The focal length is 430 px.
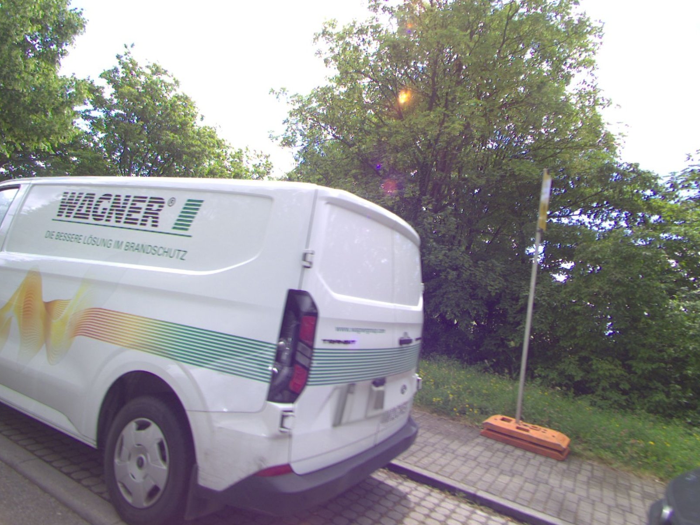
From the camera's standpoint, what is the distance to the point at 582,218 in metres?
14.0

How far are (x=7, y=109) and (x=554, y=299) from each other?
36.8ft

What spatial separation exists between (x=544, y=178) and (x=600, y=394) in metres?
5.40

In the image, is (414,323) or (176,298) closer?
(176,298)

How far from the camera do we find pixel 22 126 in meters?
7.77

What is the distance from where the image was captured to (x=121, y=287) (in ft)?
8.34

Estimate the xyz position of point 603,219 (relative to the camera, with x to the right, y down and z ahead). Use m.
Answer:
(8.23, -1.32, 13.96)

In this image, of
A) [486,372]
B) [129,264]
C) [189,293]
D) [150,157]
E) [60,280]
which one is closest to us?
[189,293]

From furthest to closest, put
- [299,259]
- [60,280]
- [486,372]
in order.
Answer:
[486,372], [60,280], [299,259]

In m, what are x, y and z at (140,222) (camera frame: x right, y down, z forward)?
(-1.30, -0.23, 2.71)

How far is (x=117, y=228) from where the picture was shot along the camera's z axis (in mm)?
2802

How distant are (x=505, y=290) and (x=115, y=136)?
89.3 ft

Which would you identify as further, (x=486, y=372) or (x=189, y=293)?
(x=486, y=372)

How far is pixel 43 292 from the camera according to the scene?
9.52 ft

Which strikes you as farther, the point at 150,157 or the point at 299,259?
the point at 150,157

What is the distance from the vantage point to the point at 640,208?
36.8ft

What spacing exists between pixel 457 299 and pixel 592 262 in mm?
2786

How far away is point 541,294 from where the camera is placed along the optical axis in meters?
9.06

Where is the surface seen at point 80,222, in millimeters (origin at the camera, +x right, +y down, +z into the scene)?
(-1862, -265, 3007)

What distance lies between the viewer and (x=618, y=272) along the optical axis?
8.04m

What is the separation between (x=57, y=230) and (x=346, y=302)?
228cm

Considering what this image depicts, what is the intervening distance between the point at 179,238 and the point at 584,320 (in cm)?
811

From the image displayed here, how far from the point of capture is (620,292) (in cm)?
787
